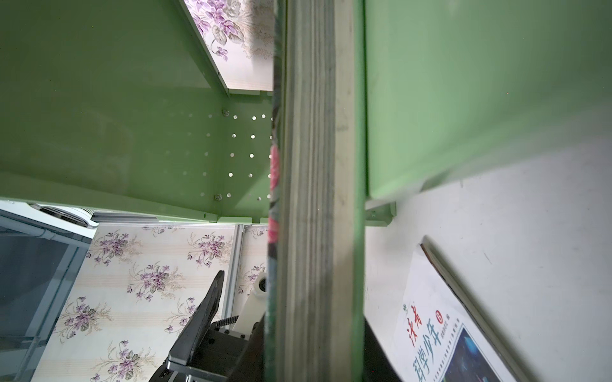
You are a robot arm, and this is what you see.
What distance separates point (443, 218) from the camera in inches? Return JSON.
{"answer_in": 8.6}
What depth does the camera see point (201, 159) at in inches? Return JSON.
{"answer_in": 11.4}
Tell me the distance between the camera and point (477, 293). I need it in inches. Return JSON.
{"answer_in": 6.9}
Work out how far point (265, 29) is from the camera's viewpoint. I need it in inches. Return JSON.
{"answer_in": 12.8}
Estimate how far from the lens point (402, 288) is. I need it in inches. Return JSON.
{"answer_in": 11.8}
Identify whichever of point (252, 126) and point (236, 340) lies farther from the camera. Return JSON.
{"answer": "point (252, 126)"}
